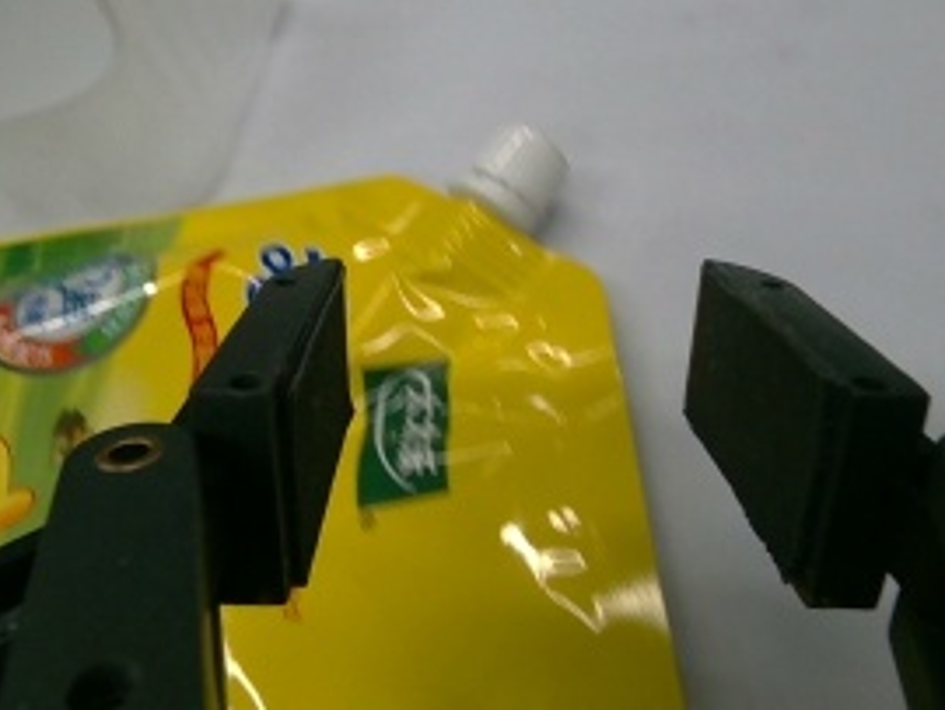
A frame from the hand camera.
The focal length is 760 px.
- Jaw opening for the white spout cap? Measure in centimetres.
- 2.2 cm
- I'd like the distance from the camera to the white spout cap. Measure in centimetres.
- 17.7 cm
